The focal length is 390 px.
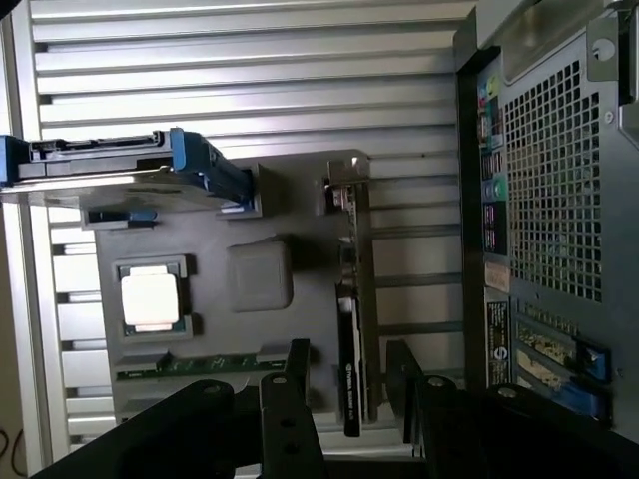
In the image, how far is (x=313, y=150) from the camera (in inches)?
12.25

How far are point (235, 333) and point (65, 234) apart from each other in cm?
16.1

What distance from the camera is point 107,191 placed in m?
0.17

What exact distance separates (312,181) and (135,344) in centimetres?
18.8

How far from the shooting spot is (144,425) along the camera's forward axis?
85 millimetres

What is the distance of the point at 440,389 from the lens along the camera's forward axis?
0.344ft

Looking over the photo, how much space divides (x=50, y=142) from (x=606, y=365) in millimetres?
248

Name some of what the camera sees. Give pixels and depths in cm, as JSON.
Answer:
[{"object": "drive", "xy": [111, 179], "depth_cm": 15.6}, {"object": "gpu", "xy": [350, 329], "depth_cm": 23.4}, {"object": "holder", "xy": [300, 210], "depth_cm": 30.4}]

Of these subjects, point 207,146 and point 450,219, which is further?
point 450,219

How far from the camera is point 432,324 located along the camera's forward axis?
0.32 meters

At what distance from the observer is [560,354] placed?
20.4 centimetres

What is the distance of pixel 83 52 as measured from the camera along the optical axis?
0.31 metres

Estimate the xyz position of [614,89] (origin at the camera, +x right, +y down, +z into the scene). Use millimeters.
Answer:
(119, -62, 156)

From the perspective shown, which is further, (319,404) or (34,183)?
(319,404)

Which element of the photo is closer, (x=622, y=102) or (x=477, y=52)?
(x=622, y=102)

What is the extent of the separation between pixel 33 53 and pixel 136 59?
0.08 metres

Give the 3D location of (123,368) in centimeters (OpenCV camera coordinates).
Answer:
(-14.3, 9.1, 28.5)

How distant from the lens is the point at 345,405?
24.0 cm
